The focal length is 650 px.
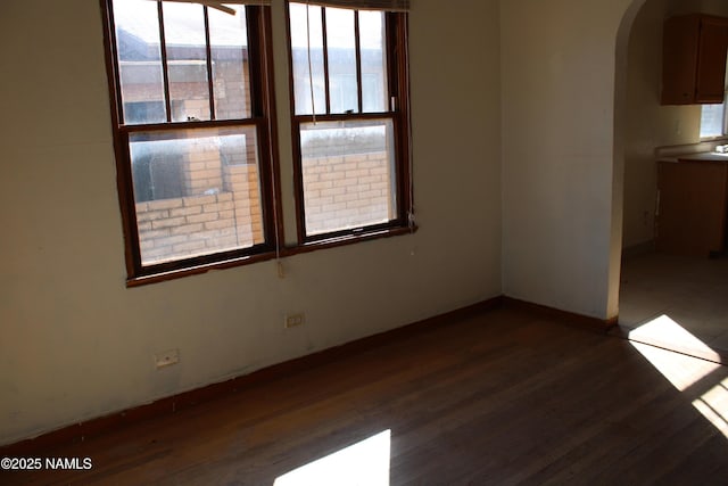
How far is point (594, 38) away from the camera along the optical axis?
13.9 ft

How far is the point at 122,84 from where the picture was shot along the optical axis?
3207 mm

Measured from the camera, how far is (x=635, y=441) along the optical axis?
304 centimetres

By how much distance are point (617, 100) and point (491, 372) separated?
1.95 meters

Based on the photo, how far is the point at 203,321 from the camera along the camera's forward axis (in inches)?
141

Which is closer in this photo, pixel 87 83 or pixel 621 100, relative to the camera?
pixel 87 83

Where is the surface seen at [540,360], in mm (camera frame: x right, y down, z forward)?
(1105, 732, 4031)

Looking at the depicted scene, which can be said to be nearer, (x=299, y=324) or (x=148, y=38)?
(x=148, y=38)

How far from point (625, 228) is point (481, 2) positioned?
290 centimetres

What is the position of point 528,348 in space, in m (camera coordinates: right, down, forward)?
(1.08, 0.69, 4.23)

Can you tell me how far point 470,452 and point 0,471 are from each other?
217 cm

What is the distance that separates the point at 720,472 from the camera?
2756 millimetres

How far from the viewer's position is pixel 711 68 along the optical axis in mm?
6270

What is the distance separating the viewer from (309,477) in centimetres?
286

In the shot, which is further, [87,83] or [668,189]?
[668,189]

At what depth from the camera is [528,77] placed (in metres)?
4.68

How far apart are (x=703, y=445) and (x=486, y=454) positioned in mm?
999

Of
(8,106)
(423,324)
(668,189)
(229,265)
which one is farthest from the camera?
(668,189)

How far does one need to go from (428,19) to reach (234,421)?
2.82 m

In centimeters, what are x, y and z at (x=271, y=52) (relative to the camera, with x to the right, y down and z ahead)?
(-52, -106, 360)

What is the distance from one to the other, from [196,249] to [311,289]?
0.77m

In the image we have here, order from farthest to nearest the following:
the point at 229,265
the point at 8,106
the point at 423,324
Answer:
the point at 423,324
the point at 229,265
the point at 8,106

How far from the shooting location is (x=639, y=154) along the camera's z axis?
6.36 meters
